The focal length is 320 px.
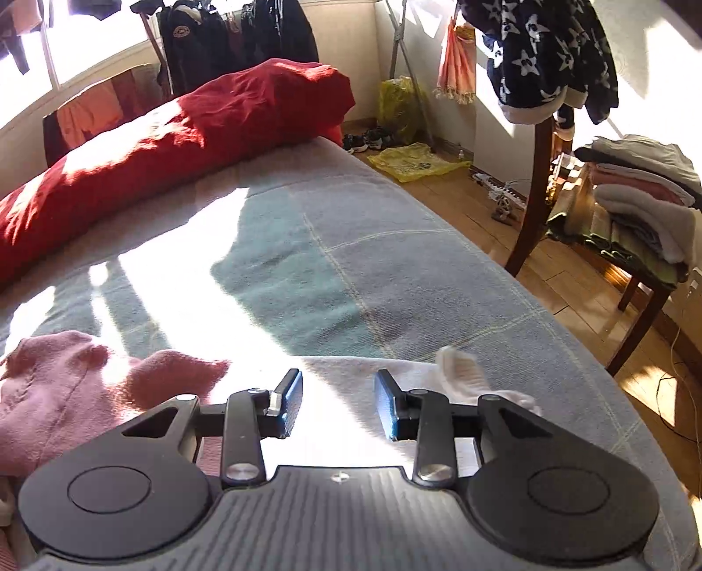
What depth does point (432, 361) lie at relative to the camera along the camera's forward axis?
22.9 cm

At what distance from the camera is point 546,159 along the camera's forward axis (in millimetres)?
526

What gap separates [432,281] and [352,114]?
2330 mm

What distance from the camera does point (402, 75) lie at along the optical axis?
1773 mm

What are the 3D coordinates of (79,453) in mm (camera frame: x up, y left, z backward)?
(-33, 56, -48)

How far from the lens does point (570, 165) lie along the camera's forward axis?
0.629m

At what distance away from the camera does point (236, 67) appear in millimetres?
1329

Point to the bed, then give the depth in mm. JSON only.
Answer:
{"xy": [272, 272], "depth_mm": 318}

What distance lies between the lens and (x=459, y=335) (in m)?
0.246

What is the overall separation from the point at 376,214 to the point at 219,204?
238 millimetres

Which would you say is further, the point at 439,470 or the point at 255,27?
the point at 255,27

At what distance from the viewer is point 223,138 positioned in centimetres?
52.2

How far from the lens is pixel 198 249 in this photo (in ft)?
1.222

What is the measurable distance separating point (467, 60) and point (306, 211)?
1474 millimetres

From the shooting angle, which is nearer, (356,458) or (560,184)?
(356,458)

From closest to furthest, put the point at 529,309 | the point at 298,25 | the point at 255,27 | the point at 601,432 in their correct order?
1. the point at 601,432
2. the point at 529,309
3. the point at 298,25
4. the point at 255,27

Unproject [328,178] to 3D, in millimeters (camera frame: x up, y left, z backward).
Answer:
(189, 17, -473)

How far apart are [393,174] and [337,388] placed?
1.554 meters
